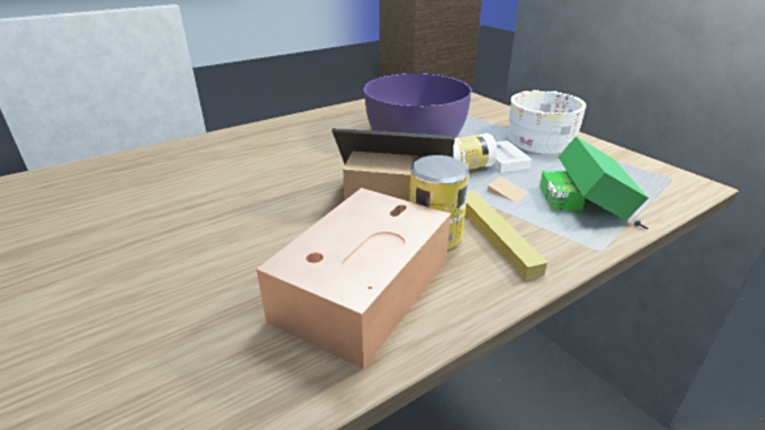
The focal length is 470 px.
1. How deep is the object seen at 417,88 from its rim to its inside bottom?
around 3.8 in
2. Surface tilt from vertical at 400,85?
around 3 deg
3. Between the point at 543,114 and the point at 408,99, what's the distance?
around 11.8 in
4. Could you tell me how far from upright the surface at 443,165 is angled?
around 90 deg
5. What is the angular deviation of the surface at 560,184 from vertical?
around 89 deg
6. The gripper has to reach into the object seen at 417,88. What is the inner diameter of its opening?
around 8.0 in
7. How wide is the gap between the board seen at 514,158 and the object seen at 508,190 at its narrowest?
around 1.5 in
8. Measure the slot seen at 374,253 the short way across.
around 1.7 in
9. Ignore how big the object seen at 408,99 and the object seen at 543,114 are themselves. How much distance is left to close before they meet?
around 3.1 in
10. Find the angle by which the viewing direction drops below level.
around 32 deg
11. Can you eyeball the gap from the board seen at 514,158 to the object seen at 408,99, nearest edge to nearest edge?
around 1.9 in
